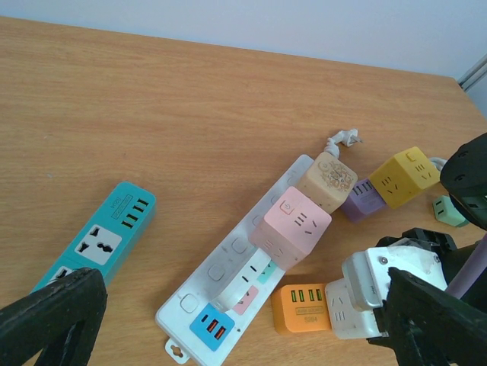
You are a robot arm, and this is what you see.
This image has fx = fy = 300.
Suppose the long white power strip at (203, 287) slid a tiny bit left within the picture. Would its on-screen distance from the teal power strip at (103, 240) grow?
No
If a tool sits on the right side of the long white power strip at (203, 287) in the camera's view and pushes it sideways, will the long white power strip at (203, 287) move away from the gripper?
Yes
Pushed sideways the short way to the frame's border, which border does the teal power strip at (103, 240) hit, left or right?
Left
